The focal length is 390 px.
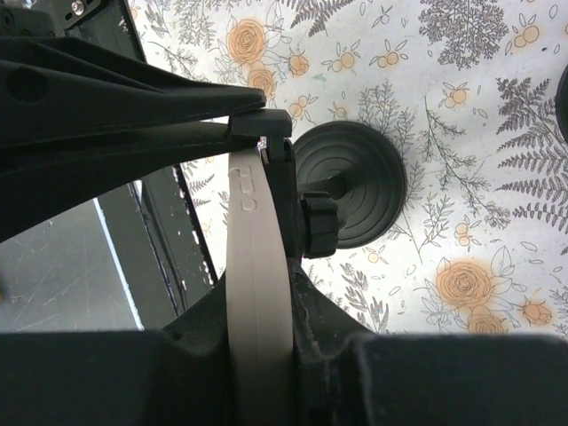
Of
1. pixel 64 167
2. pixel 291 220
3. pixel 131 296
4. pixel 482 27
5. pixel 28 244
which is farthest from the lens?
pixel 28 244

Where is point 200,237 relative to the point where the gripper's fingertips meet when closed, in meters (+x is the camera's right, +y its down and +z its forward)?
(-0.086, 0.006, 0.265)

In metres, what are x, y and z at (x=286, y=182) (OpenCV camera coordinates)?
(0.001, -0.012, 0.146)

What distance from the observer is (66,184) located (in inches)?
4.12

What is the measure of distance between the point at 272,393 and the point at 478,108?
293 mm

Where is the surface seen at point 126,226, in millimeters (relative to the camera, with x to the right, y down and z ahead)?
(-185, 16, 444)

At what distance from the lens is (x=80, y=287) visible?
492mm

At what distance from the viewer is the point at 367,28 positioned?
1.036 ft

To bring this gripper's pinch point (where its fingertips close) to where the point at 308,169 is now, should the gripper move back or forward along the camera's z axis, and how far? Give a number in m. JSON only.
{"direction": "forward", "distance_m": 0.185}

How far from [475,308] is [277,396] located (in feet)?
0.985

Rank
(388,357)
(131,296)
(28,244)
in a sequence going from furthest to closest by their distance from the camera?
(28,244) → (131,296) → (388,357)

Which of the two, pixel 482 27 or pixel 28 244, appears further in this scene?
pixel 28 244

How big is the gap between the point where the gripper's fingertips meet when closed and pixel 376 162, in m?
0.196

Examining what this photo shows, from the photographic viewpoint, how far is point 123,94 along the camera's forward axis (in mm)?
109

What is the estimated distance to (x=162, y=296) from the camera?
44.2cm

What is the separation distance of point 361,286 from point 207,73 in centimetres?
25.3

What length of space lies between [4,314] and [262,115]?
2.051ft

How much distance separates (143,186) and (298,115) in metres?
0.197

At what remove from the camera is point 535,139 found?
287 mm

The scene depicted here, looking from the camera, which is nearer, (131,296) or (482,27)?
(482,27)

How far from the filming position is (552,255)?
0.296 metres

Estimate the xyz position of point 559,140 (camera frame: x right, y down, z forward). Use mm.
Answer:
(200, -53, 282)

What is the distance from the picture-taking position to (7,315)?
56.3cm

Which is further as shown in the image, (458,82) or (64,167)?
(458,82)

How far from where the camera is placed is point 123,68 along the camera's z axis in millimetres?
142

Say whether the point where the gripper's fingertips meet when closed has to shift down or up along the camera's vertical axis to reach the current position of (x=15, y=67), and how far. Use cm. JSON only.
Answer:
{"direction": "up", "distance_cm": 5.4}

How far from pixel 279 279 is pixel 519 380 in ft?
0.175
